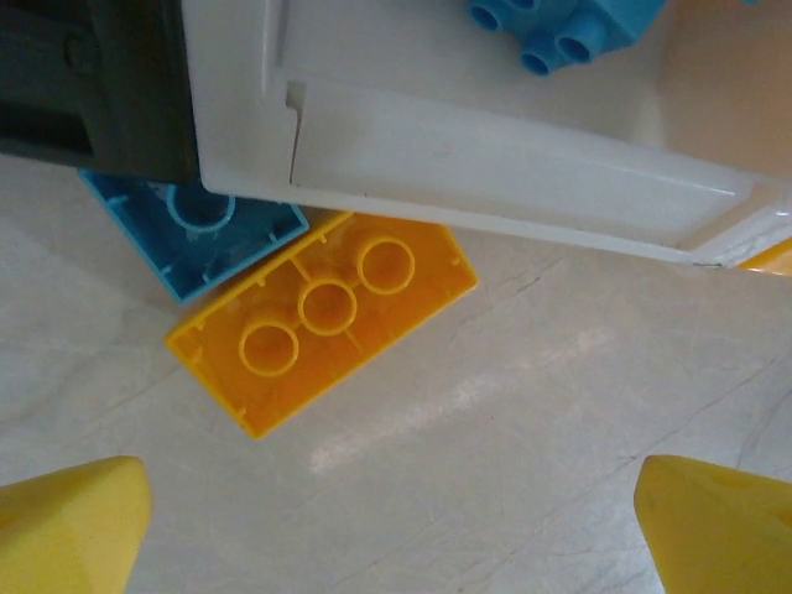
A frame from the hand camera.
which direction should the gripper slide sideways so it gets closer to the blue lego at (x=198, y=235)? Left
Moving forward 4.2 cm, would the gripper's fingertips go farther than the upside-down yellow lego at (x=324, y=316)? Yes
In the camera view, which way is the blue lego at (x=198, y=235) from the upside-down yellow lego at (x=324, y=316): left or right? Left
